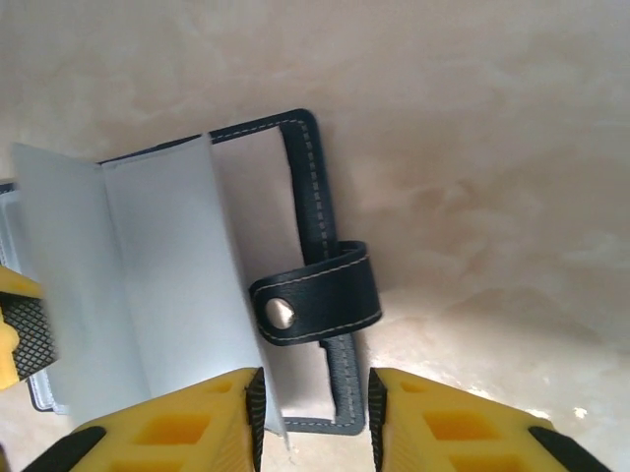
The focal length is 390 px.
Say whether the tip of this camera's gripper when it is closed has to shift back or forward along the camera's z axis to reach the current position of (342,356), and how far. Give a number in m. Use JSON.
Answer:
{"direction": "forward", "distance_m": 0.034}

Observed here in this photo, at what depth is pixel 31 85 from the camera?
0.156 meters

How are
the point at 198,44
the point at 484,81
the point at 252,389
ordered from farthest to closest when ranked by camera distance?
the point at 198,44 > the point at 484,81 > the point at 252,389

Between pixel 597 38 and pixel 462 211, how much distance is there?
0.175ft

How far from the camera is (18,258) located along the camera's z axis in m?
0.156

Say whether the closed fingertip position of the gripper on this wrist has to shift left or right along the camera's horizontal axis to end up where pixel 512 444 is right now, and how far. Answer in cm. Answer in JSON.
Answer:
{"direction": "right", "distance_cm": 2.9}

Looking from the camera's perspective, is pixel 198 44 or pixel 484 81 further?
pixel 198 44

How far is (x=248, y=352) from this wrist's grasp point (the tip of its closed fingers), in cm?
2.8

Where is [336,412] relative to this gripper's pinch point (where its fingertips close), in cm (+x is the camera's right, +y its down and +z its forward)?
(0.7, 2.4, 4.0)

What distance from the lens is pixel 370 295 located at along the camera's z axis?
0.109m

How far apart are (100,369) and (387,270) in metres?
0.090

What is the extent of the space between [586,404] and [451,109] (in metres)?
0.093

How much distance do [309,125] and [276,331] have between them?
0.208ft

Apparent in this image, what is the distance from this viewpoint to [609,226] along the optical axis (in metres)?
0.101

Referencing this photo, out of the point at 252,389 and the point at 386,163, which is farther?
the point at 386,163

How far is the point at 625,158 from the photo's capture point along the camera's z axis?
0.322 feet

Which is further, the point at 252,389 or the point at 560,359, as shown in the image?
the point at 560,359

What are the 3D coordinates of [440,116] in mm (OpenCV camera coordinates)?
(36, -35, 110)

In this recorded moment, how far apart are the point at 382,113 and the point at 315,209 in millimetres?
35

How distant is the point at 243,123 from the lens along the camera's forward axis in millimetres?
129

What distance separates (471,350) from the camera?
11.8 cm

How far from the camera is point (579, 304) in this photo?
0.350 feet

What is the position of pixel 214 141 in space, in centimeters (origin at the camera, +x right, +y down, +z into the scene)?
(-3.5, -3.4, 13.2)

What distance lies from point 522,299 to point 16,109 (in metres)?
0.204

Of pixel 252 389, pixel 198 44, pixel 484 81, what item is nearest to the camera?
pixel 252 389

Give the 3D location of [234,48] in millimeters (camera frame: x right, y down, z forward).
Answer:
(-26, -63, 126)

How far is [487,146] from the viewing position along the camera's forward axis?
0.108 meters
